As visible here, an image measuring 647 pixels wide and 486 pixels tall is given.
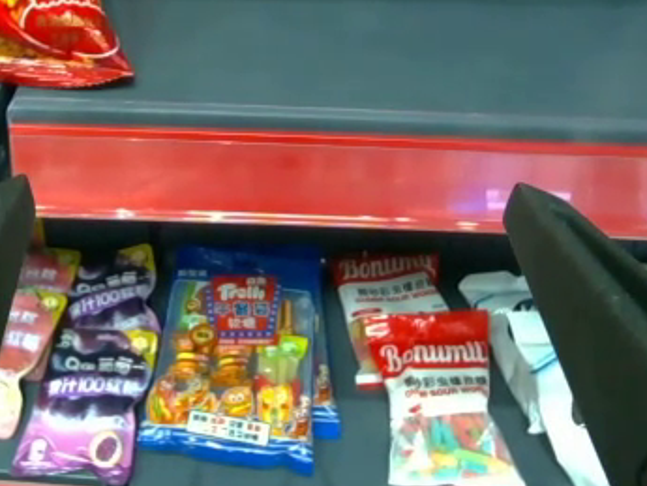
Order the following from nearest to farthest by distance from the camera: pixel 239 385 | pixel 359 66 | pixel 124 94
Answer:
pixel 124 94, pixel 359 66, pixel 239 385

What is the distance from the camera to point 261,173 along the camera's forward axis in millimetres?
245

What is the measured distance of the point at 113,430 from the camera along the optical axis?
1.696 feet

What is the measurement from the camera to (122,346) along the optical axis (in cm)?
56.2

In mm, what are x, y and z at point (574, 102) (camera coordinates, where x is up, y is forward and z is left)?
(61, 285, -107)

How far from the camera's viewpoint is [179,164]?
23.9cm

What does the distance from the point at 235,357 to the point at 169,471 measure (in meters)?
0.115

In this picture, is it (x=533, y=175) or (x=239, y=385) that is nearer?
(x=533, y=175)

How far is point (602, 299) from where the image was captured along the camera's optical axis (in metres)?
0.099

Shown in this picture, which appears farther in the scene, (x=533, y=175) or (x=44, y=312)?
(x=44, y=312)

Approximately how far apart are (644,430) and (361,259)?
58.8 cm

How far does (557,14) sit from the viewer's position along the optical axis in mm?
350

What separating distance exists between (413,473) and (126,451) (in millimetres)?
257

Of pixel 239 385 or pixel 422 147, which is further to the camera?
pixel 239 385

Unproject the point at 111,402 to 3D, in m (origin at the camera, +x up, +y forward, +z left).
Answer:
(-0.144, 0.530, 0.190)

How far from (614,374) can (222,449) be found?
1.542 feet

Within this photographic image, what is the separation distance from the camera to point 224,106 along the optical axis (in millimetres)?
245

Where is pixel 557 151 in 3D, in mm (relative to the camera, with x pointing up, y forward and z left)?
(36, 258, -91)

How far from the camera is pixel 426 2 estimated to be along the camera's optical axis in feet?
1.127

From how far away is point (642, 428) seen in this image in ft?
0.298

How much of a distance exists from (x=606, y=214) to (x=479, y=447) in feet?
1.317

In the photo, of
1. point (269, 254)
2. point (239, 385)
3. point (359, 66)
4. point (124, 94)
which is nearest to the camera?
point (124, 94)

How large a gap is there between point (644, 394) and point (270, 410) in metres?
0.480
